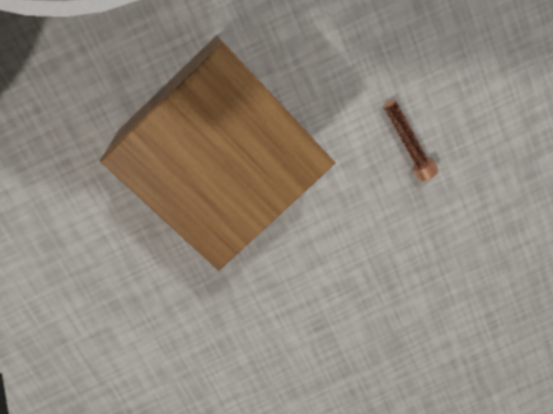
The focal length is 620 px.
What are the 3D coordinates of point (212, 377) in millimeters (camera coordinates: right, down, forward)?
(-28, 74, 271)

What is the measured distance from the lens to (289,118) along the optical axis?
18.8 centimetres

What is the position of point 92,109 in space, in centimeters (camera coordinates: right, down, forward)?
(-6.9, -3.6, 23.0)

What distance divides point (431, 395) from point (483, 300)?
0.167 feet

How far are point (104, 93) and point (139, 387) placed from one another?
0.126 m

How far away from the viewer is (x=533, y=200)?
26.5 cm

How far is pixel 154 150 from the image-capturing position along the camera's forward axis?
7.31 inches

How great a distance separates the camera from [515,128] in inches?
9.99

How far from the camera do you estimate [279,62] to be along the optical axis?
0.233 m

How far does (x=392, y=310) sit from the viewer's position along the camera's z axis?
27.3cm

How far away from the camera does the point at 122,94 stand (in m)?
0.229

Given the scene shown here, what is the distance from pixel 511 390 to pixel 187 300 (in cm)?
15.8

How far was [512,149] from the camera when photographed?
25.6cm

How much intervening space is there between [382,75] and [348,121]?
22 millimetres
